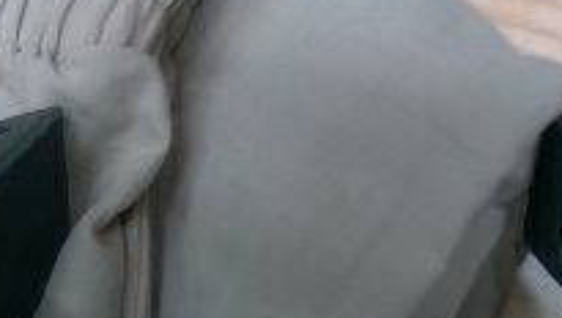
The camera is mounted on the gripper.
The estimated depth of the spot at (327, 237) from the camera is 8.8 centimeters.
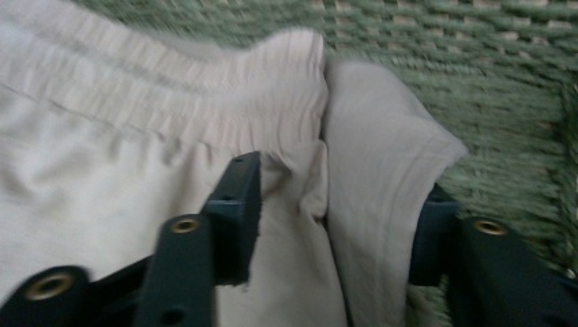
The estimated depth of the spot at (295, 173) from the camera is 9.1 centimeters.
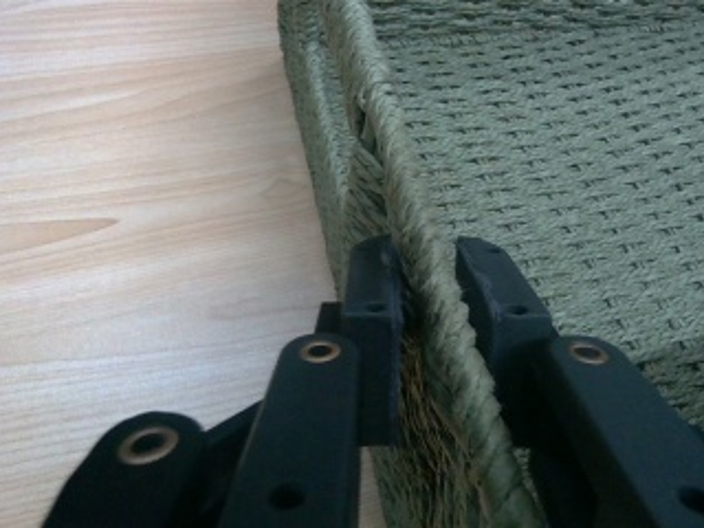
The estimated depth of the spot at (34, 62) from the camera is 26.1 centimeters.
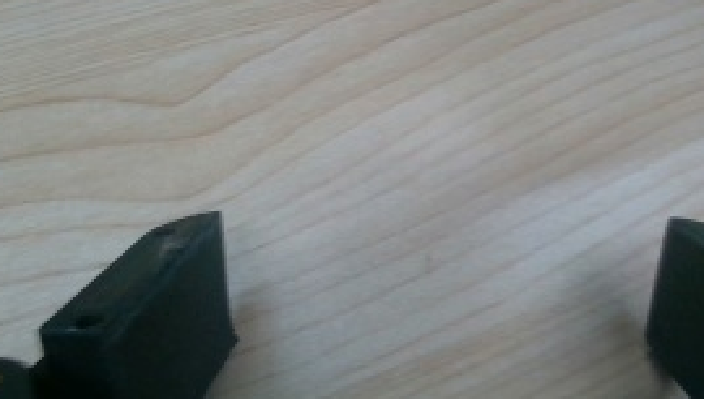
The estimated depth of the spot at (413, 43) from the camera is 13.4 centimeters.
